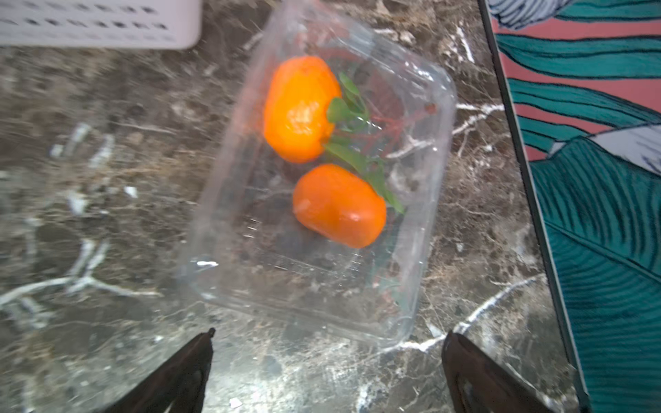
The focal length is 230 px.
Aligning the TCP with the white perforated basket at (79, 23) requires a shift to the left.
To point right at the orange at (304, 88), the image-frame shift for the gripper is up.
Only counting the approach direction, the container at (258, 264) is forward of the fingertip plane by 8.2 cm.
In the wrist camera frame, the gripper points at the white perforated basket by going up.
